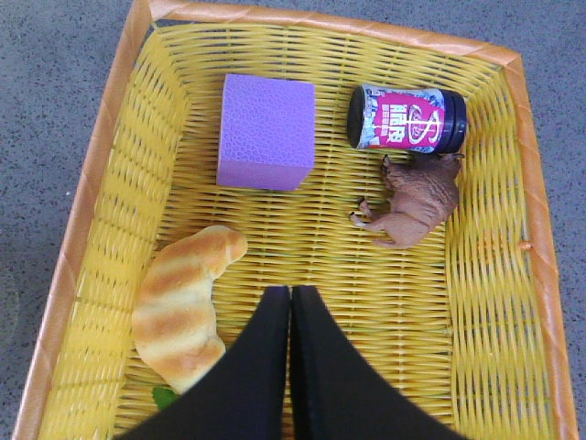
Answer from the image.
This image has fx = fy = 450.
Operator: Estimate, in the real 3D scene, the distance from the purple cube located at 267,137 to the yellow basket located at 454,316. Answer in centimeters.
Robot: 18.3 centimeters
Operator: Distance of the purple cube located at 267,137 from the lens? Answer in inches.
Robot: 11.3 inches
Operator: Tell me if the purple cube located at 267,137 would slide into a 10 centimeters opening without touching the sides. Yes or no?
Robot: yes
